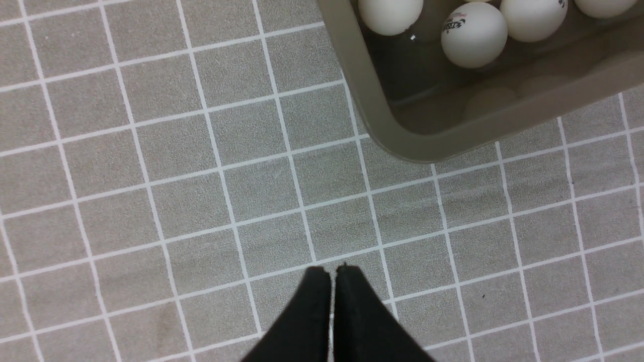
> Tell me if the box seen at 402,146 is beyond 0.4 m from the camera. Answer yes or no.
no
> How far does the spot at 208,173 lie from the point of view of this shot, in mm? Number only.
300
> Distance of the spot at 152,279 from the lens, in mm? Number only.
301
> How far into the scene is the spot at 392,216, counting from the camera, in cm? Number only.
31
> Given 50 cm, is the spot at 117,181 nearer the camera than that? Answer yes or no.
yes
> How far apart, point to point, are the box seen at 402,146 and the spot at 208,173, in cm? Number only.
14
